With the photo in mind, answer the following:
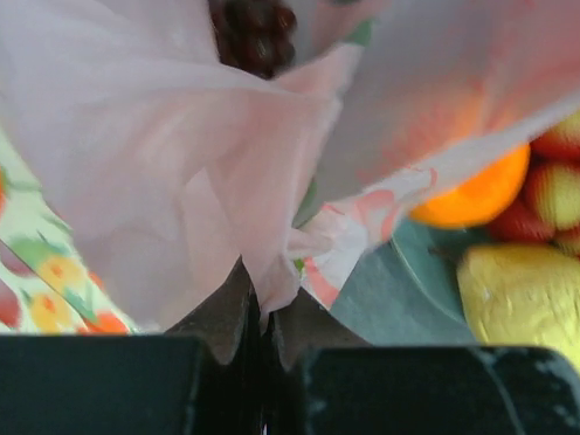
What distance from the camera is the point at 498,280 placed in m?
0.26

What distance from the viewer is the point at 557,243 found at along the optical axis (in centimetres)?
28.9

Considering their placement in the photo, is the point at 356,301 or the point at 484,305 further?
the point at 356,301

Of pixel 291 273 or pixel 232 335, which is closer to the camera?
pixel 232 335

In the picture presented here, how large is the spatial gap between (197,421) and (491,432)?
2.2 centimetres

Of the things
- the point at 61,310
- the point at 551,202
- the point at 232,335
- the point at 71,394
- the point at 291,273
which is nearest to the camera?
the point at 71,394

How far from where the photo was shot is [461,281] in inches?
10.76

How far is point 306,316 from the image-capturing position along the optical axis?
0.298 feet

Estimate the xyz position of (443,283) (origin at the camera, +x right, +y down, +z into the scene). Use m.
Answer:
(0.099, 0.042, 0.302)

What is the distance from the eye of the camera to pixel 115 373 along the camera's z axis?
3.2 cm

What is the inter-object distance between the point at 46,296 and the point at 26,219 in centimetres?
4.8

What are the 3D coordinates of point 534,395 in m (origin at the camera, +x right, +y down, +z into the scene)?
(0.017, 0.012, 0.033)

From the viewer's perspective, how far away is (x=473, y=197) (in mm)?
248

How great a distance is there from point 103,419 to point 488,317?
0.857 feet

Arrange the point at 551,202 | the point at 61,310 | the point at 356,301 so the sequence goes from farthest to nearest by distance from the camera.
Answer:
the point at 356,301
the point at 61,310
the point at 551,202

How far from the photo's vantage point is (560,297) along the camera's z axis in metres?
0.24

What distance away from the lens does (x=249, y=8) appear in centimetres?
26.9

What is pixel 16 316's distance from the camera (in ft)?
0.89

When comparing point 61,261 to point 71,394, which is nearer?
point 71,394

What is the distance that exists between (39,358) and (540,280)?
26.1cm

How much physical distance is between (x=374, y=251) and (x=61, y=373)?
0.29 m

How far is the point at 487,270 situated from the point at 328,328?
203mm

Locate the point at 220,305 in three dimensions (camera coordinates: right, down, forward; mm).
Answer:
(-15, 18, 96)
